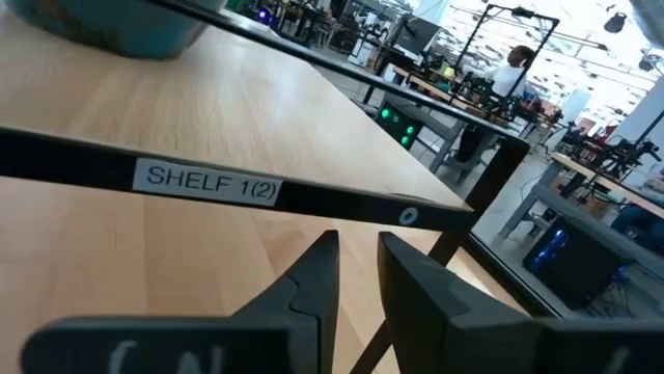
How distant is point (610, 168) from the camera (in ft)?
7.83

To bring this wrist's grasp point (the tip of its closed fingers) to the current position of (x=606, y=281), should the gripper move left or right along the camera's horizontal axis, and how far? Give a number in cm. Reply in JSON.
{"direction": "right", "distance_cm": 178.2}

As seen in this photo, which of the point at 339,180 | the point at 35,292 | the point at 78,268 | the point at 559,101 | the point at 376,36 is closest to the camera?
the point at 339,180

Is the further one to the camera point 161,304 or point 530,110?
point 530,110

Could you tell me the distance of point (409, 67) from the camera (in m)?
3.49

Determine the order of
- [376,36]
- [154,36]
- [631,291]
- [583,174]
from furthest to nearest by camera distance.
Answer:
[376,36] → [631,291] → [583,174] → [154,36]

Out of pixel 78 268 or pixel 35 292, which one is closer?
pixel 35 292

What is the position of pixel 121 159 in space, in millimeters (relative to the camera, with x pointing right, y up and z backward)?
(-48, 6, -77)

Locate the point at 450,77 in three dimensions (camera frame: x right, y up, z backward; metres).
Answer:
(1.170, 1.057, -3.278)

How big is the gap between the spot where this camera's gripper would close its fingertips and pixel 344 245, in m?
0.25

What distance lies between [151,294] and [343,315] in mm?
139

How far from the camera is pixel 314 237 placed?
1.117ft

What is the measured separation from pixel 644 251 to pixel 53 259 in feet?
9.60

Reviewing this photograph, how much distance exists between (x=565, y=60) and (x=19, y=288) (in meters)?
4.29

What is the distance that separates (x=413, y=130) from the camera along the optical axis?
3.33m

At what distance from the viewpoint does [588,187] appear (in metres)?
2.45

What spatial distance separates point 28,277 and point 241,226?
14.8 centimetres

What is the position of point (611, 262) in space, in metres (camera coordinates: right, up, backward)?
(1.809, -0.488, -2.157)

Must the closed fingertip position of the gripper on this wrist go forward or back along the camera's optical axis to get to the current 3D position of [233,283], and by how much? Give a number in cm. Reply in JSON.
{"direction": "forward", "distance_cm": 13.8}

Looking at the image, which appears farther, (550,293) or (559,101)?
(559,101)

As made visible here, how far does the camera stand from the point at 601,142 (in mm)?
2468

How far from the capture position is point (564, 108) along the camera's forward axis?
11.123ft

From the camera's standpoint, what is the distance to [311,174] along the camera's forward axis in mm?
104

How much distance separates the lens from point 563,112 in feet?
11.14

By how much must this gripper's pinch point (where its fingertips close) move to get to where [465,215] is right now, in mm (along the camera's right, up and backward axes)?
(42, 7, -23)

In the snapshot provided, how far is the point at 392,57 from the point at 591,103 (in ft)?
6.48

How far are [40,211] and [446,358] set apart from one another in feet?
0.91
